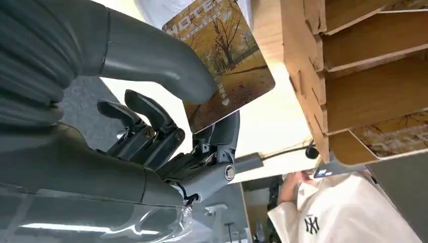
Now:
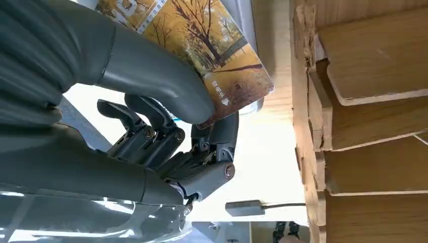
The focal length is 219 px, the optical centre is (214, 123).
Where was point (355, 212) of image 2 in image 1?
[346, 102]
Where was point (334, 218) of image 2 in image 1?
[330, 110]
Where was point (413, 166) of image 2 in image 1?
[384, 40]
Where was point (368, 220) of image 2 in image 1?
[356, 105]
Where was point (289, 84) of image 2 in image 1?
[279, 18]
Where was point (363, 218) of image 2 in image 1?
[352, 105]
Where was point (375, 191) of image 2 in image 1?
[360, 60]
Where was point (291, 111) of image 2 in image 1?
[281, 47]
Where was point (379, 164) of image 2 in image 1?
[360, 44]
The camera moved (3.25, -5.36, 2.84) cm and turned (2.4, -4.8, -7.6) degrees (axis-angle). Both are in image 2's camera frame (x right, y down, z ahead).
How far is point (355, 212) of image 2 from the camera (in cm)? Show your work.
In image 1: (346, 102)
Lens distortion: small
With the camera's turn undone = (346, 102) rotated by (-2.4, 4.8, 7.6) degrees = (373, 130)
Shift in y = 130 - 212 = -82 px
Pixels from centre = 130 - 123 = 7 px
Depth = (focal length · move down - pixels from centre · move ahead) / shift = (219 · (-5.36) - 7 · 2.84) / (-82) = (-1173.84 - 19.88) / (-82) = -1193.72 / (-82) = 14.6 cm
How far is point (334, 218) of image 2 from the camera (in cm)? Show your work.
In image 1: (330, 110)
Lens distortion: small
With the camera's turn undone = (330, 110) rotated by (-2.4, 4.8, 7.6) degrees = (355, 136)
Shift in y = 136 - 218 = -82 px
Pixels from centre = 136 - 123 = 13 px
Depth = (focal length · move down - pixels from centre · move ahead) / shift = (219 · (-5.36) - 13 · 2.84) / (-82) = (-1173.84 - 36.92) / (-82) = -1210.76 / (-82) = 14.8 cm
